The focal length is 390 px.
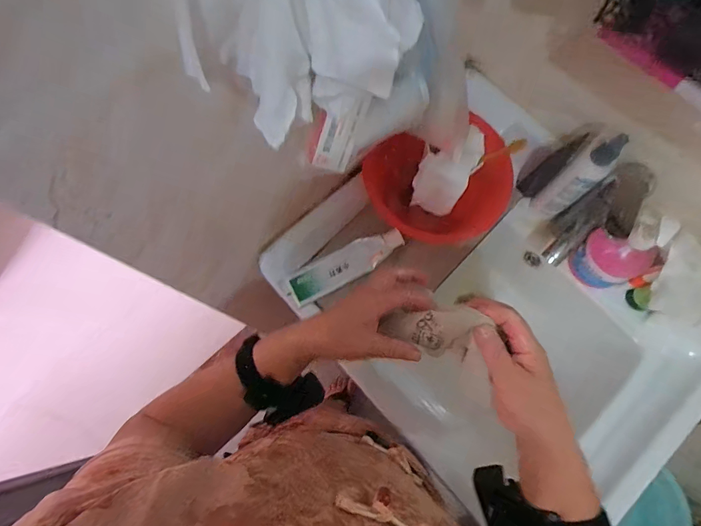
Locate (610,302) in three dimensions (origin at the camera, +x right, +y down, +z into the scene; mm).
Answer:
(408, 62, 608)

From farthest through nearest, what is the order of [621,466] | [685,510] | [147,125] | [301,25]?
[685,510]
[621,466]
[147,125]
[301,25]

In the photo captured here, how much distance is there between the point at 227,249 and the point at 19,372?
4.021 feet

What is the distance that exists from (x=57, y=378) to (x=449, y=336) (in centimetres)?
149.6

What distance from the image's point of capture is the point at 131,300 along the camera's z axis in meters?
1.394

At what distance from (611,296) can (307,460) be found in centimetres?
54.6

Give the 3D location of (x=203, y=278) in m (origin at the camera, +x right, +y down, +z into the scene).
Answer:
(-0.196, 0.021, 0.517)

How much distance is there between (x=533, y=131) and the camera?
23.60 inches

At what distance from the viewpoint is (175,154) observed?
356mm

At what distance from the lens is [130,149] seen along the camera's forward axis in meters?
0.316

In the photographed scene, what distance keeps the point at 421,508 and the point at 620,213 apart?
0.404 m

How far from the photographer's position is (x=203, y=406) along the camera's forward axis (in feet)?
1.166

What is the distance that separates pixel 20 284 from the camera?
113.9cm

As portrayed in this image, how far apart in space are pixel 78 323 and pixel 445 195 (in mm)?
1328

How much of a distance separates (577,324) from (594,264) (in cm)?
11.4

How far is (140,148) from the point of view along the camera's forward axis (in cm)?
32.4

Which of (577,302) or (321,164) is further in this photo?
(577,302)

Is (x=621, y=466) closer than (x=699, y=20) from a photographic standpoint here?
No

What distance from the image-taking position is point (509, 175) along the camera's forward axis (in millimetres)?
558

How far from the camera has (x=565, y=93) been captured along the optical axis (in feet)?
1.788

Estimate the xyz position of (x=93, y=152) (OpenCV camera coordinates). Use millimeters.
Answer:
(-190, -82, 287)

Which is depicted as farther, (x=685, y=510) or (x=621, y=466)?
(x=685, y=510)

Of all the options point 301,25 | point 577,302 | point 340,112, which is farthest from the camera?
point 577,302
